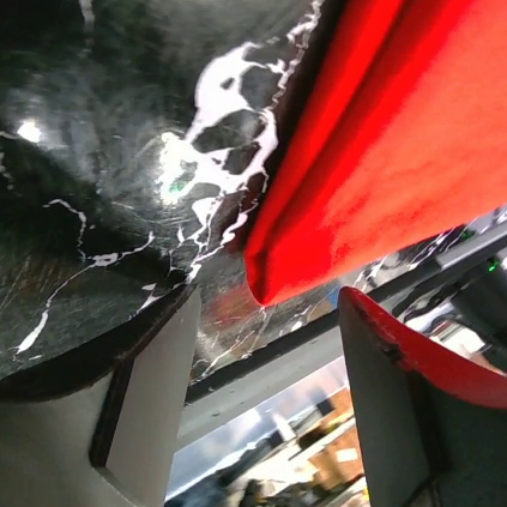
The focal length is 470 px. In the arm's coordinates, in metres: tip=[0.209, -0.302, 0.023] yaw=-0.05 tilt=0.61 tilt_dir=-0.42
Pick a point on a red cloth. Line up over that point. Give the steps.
Red cloth: pixel (480, 55)
Where the gripper would land: (264, 291)
Offset right in the image ≈ 0.058 m
Offset up in the image ≈ 0.067 m
Image right, in the arm's axes = (cos(yaw), sin(yaw)) = (cos(-0.05), sin(-0.05)) = (0.999, -0.050)
Image up, in the arm's axes = (-sin(yaw), cos(yaw)) = (0.050, 0.999)
Move = offset right × image right + offset up × image up = 0.058 × (0.999, -0.050) + 0.067 × (0.050, 0.999) = (0.061, 0.064) m
Goal = tip + move = (0.209, -0.302) + (0.061, 0.064) = (0.270, -0.238) m
Distance to move = √(0.061² + 0.064²) = 0.088 m
Lined up before the move (within 0.02 m)? 0.088 ≥ 0.02, so no
